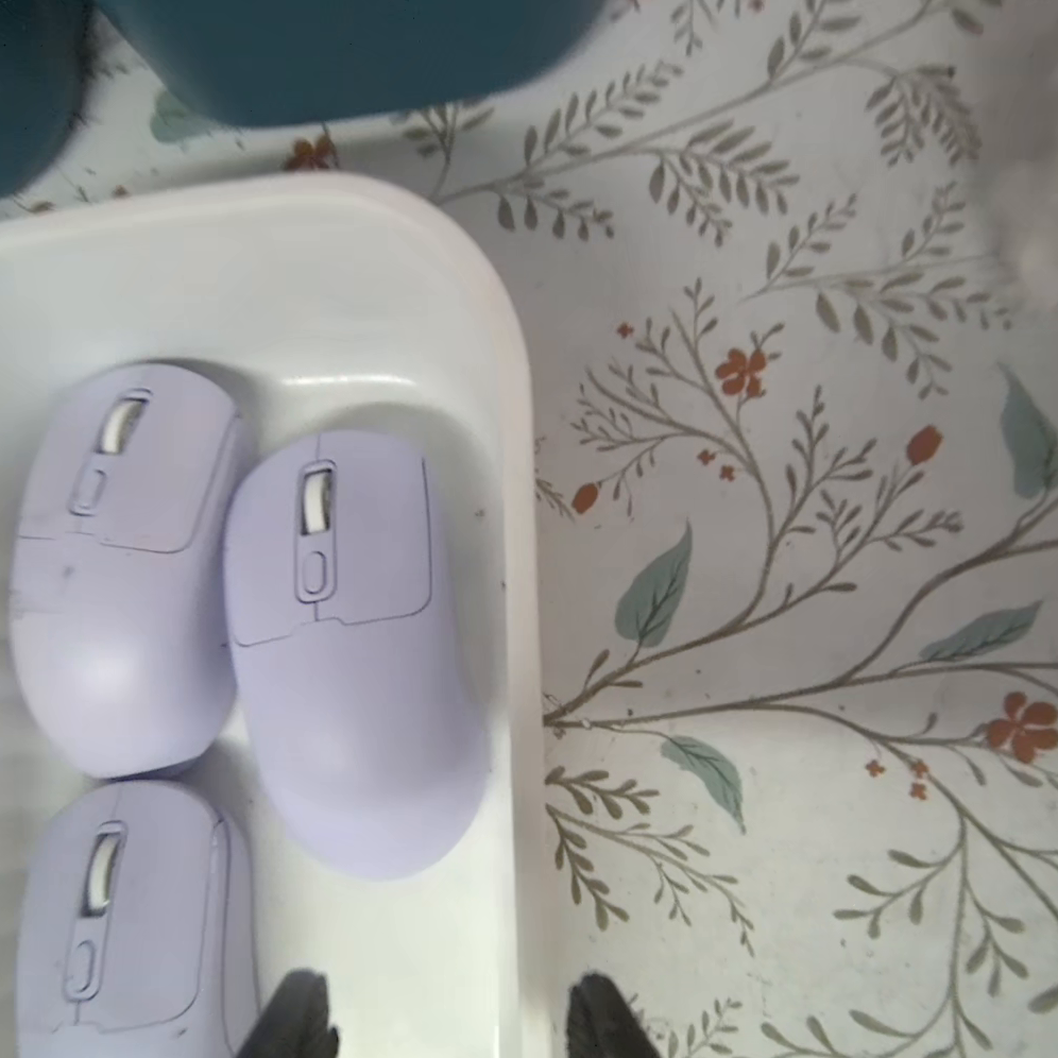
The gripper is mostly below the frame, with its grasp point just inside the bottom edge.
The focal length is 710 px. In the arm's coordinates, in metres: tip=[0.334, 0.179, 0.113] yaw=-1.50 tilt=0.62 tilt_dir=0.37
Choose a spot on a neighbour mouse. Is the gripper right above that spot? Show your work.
Neighbour mouse: at (367, 721)
Where the gripper would land: (527, 868)
Error right in the picture ≈ -0.035 m
Error up in the picture ≈ 0.036 m
Picture right, in the arm's axes = (cos(yaw), sin(yaw)) = (cos(-1.50), sin(-1.50)) = (0.071, -0.997)
Picture up, in the arm's axes = (-sin(yaw), cos(yaw)) = (0.997, 0.071)
Move = error right * picture right + error up * picture up = -0.035 * (0.071, -0.997) + 0.036 * (0.997, 0.071) = (0.033, 0.037) m
Goal = tip + move = (0.334, 0.179) + (0.033, 0.037) = (0.367, 0.216) m
Distance to move = sqrt(0.033^2 + 0.037^2) = 0.050 m
Lined up (within 0.02 m)? 0.050 >= 0.02, so no
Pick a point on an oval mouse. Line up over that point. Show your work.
Oval mouse: at (119, 637)
Where the gripper would land: (527, 868)
Error right in the picture ≈ -0.098 m
Error up in the picture ≈ 0.055 m
Picture right, in the arm's axes = (cos(yaw), sin(yaw)) = (cos(-1.50), sin(-1.50)) = (0.071, -0.997)
Picture up, in the arm's axes = (-sin(yaw), cos(yaw)) = (0.997, 0.071)
Move = error right * picture right + error up * picture up = -0.098 * (0.071, -0.997) + 0.055 * (0.997, 0.071) = (0.048, 0.102) m
Goal = tip + move = (0.334, 0.179) + (0.048, 0.102) = (0.382, 0.281) m
Distance to move = sqrt(0.048^2 + 0.102^2) = 0.113 m
Already lined up (within 0.02 m)? 0.113 >= 0.02, so no
